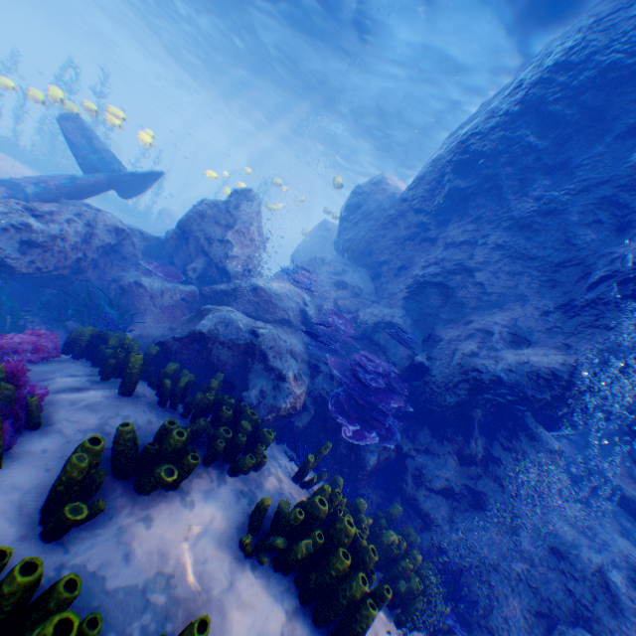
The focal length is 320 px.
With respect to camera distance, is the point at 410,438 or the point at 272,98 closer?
the point at 410,438

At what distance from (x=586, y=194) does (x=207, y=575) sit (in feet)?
28.9

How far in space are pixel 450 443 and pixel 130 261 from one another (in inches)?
382

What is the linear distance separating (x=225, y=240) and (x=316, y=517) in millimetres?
7690

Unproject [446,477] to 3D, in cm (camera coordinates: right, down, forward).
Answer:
(234, 290, 578)

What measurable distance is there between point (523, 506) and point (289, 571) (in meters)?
4.43

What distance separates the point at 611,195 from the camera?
20.1 feet

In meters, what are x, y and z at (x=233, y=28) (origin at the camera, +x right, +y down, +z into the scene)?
(-4.62, -15.76, 17.30)

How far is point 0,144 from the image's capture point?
19.8 metres

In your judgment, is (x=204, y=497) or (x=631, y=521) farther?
(x=631, y=521)

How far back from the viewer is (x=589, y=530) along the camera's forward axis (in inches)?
198

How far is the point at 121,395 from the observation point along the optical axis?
4.28 metres

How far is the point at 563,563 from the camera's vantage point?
4.75 meters

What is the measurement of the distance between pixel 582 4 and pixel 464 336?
8702 mm

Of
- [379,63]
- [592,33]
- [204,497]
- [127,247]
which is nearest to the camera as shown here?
[204,497]

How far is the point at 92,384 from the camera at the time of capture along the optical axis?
4293mm

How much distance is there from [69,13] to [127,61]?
5.89 metres

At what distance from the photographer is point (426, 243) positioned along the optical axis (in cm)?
920

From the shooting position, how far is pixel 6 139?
19969 mm

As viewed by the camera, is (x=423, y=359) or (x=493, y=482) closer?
(x=493, y=482)

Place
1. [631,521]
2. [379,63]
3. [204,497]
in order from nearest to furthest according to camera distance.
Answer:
1. [204,497]
2. [631,521]
3. [379,63]

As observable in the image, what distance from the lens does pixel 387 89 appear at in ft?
49.5

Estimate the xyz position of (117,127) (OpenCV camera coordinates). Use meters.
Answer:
(-8.50, -8.08, 13.50)
